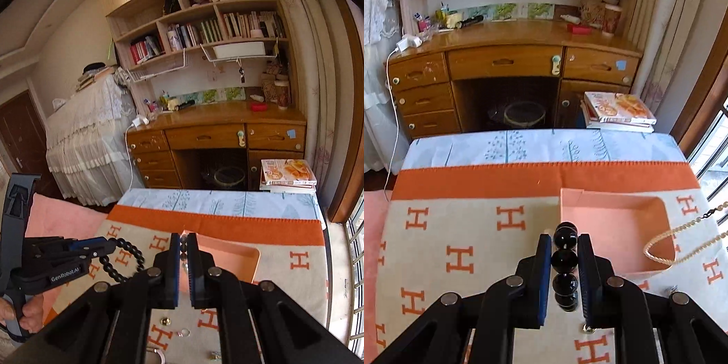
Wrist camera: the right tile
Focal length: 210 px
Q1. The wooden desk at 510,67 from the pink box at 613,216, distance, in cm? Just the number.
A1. 74.9

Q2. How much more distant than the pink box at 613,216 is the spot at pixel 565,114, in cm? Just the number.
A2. 65.7

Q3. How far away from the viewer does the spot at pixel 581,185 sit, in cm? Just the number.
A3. 38.3

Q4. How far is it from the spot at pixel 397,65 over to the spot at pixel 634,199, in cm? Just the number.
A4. 104.8

